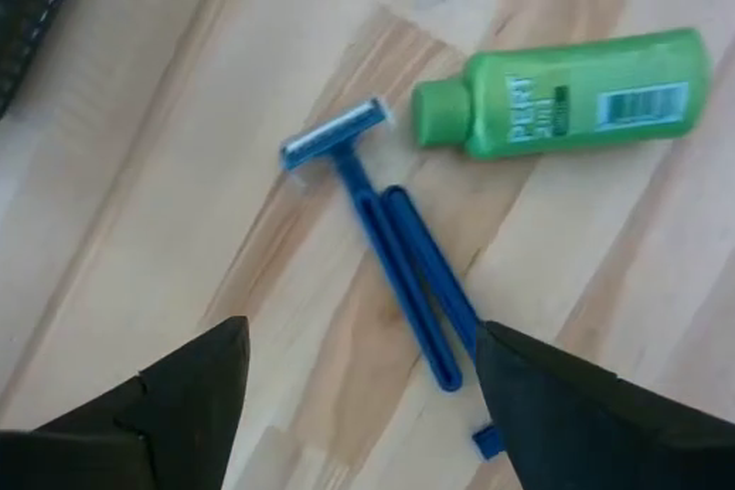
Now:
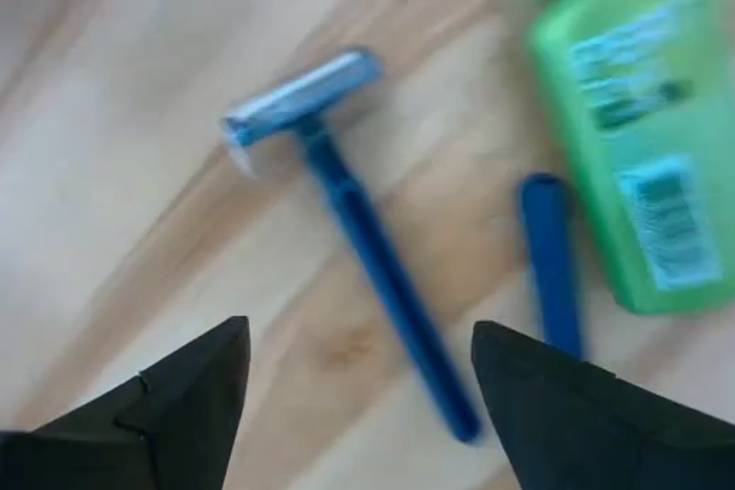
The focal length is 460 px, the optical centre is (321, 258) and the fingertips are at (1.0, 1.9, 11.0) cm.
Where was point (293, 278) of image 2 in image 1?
[349, 263]
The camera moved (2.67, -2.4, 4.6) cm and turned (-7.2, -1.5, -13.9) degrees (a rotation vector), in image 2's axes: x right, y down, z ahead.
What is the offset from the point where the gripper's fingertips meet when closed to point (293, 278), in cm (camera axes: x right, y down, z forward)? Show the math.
In image 1: (349, 263)
Lens distortion: small
With the camera's turn undone = (349, 263) rotated by (7.2, 1.5, 13.9) degrees = (366, 214)
Parallax in x = 366 - 293 = 73 px
Pixels from centre = 366 - 321 = 45 px
Depth = (focal length * move right - pixels from centre * move ahead) / parallax = (460 * 2.67 - 45 * 4.6) / 73 = (1228.2 - 207) / 73 = 1021.2 / 73 = 14.0 cm
Right of the camera = (x - centre x) * depth / focal length = (293 - 321) * 14.0 / 460 = -0.9 cm
Down from the camera = (y - centre y) * depth / focal length = (278 - 258) * 14.0 / 460 = 0.6 cm
From the fingertips = (right, down, depth) - fingertips = (-0.9, 0.6, 14.0) - (1.0, 1.9, 11.0) = (-1.9, -1.3, 3.0) cm
Between the fingers? no
